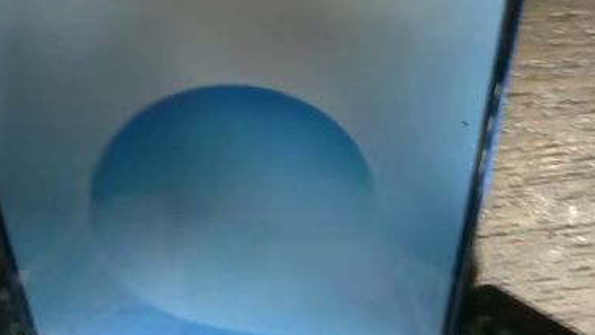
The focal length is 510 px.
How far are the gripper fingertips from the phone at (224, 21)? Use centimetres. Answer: Around 5.6 centimetres, I'd say.
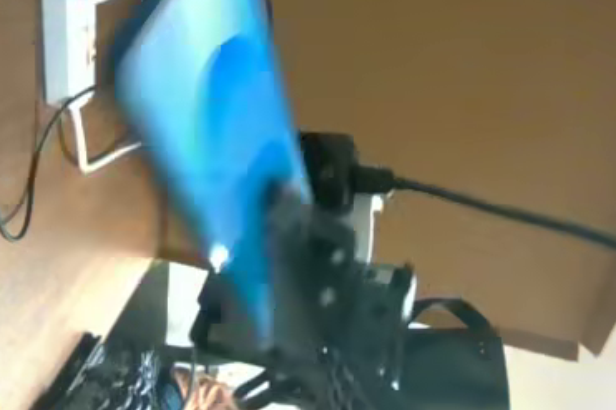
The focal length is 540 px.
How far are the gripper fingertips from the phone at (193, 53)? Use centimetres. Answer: Around 8.4 centimetres, I'd say.
